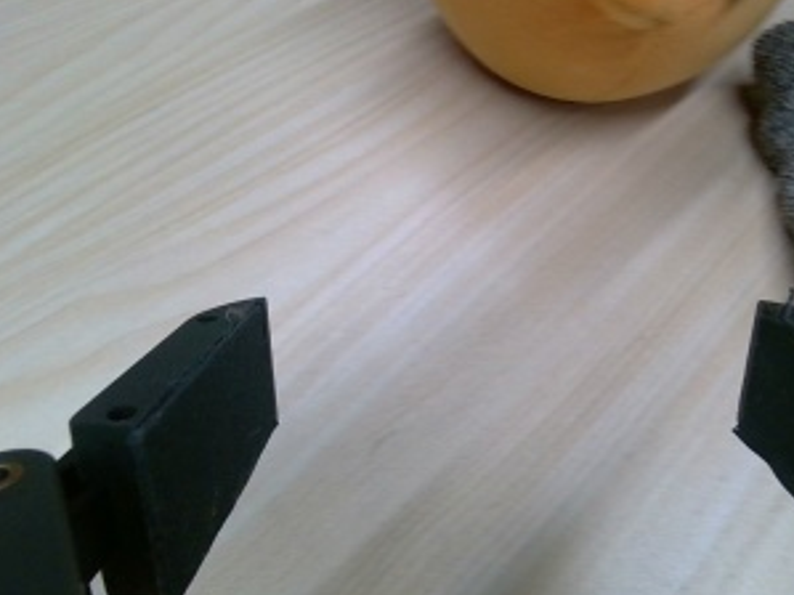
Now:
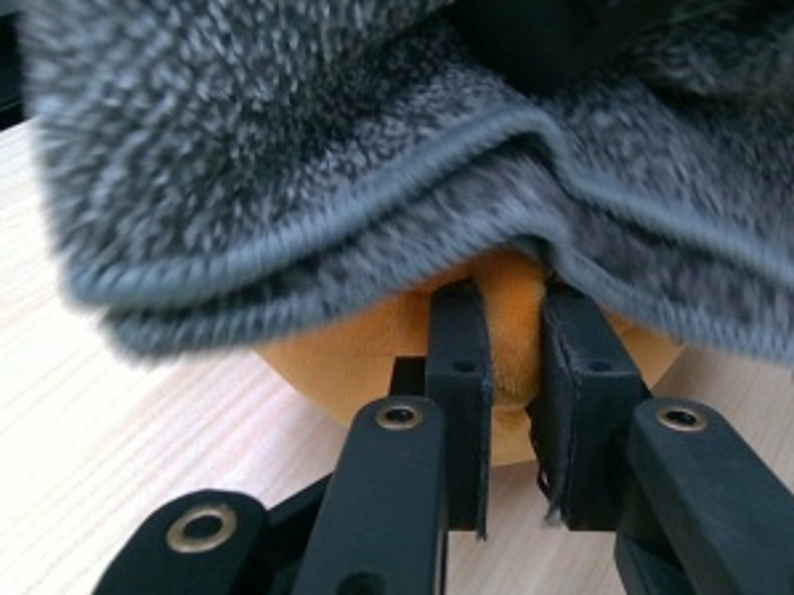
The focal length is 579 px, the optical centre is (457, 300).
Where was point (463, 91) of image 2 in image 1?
out of view
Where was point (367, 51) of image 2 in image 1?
out of view
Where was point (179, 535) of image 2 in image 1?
on the gripper
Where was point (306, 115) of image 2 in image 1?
out of view
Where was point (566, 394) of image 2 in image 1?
on the gripper
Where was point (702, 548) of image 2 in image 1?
on the gripper
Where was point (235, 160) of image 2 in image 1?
out of view
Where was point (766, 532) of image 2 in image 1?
on the gripper
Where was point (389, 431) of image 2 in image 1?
on the gripper
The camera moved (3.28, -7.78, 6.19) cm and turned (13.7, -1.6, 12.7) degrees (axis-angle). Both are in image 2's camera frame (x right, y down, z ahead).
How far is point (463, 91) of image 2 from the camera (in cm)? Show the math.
Match in image 1: out of view, so can't triangulate
Depth by eye ≈ 8.6 cm
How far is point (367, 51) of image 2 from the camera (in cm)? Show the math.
Match in image 1: out of view, so can't triangulate
Depth by eye ≈ 7.9 cm
